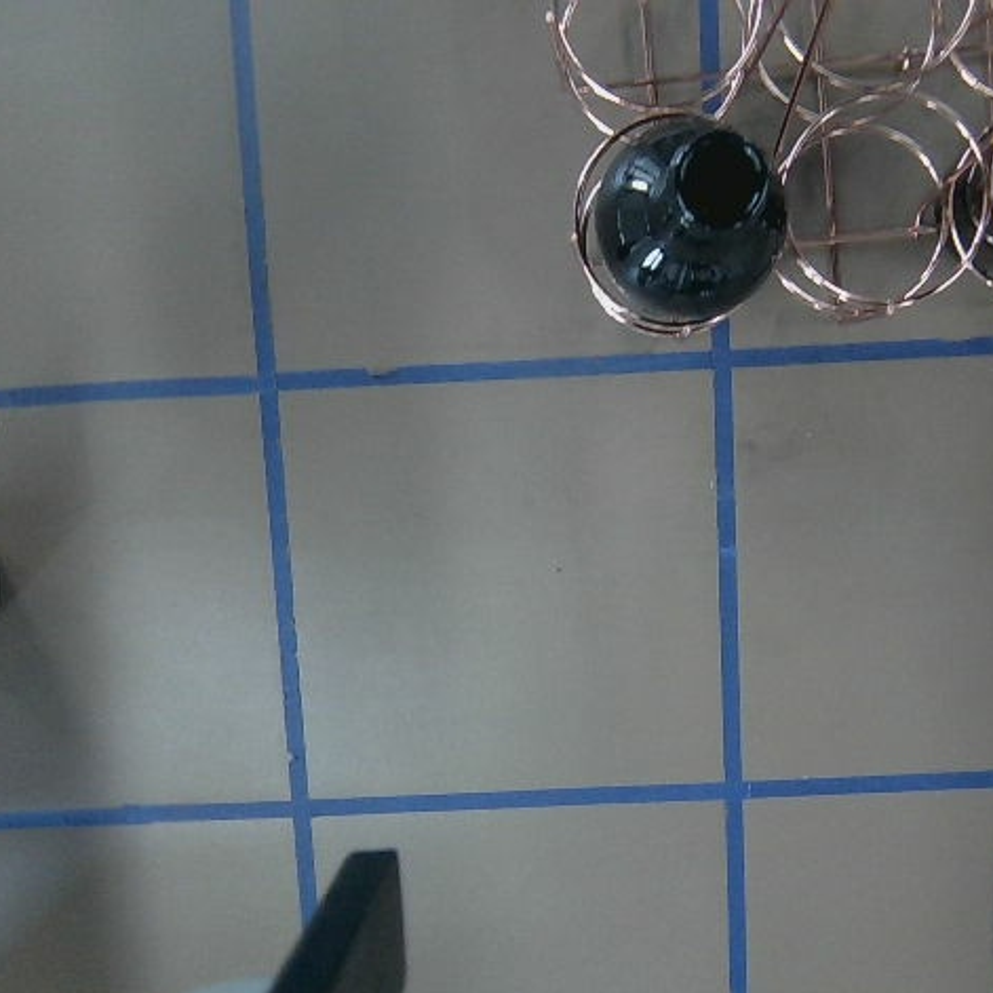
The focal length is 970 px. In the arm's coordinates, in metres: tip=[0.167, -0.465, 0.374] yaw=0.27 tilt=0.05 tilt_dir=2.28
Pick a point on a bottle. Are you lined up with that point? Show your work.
Bottle: pixel (688, 209)
Where the gripper would land: (659, 579)
Error right in the picture ≈ 0.005 m
Error up in the picture ≈ 0.134 m
Picture right, in the arm's axes = (cos(yaw), sin(yaw)) = (cos(0.27), sin(0.27)) = (0.964, 0.267)
Picture up, in the arm's axes = (-sin(yaw), cos(yaw)) = (-0.267, 0.964)
Move = error right · picture right + error up · picture up = 0.005 · (0.964, 0.267) + 0.134 · (-0.267, 0.964) = (-0.031, 0.131) m
Goal = tip + move = (0.167, -0.465) + (-0.031, 0.131) = (0.136, -0.334) m
Length of the move = √((-0.031)² + 0.131²) = 0.135 m
Lined up (within 0.02 m)? 0.135 ≥ 0.02, so no
